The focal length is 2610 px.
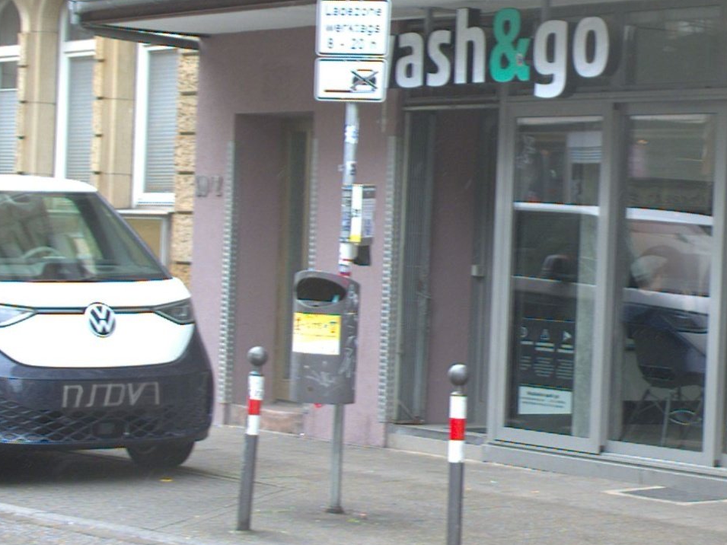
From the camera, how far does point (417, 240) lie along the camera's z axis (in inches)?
715

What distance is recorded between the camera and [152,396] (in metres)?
15.9

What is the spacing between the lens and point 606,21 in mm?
15584

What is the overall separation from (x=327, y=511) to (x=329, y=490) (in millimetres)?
1201

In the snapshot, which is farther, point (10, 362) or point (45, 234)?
point (45, 234)

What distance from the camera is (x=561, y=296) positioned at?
19.7 meters

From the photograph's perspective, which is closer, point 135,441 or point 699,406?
point 135,441

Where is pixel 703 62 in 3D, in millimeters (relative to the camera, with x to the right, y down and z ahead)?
(2349, -1444, 17963)

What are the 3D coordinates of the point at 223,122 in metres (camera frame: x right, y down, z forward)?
(-1.09, -1.16, 20.31)

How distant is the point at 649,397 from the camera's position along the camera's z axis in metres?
19.1

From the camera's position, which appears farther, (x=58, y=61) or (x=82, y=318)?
(x=58, y=61)

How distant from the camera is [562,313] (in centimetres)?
1963

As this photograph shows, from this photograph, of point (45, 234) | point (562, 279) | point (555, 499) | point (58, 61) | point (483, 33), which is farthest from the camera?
point (58, 61)

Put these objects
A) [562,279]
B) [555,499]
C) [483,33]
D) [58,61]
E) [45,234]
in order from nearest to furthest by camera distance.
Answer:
[555,499] < [483,33] < [45,234] < [562,279] < [58,61]

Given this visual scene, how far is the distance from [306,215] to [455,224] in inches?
80.8

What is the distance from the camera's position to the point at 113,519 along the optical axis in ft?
46.5

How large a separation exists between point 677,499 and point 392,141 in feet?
13.6

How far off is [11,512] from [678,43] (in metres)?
6.06

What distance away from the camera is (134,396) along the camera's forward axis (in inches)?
624

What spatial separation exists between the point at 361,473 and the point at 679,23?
366 cm

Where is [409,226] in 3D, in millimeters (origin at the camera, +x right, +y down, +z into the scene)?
(317, -316, 18117)

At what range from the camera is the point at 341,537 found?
44.5 ft

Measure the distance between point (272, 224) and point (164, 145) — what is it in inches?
92.1
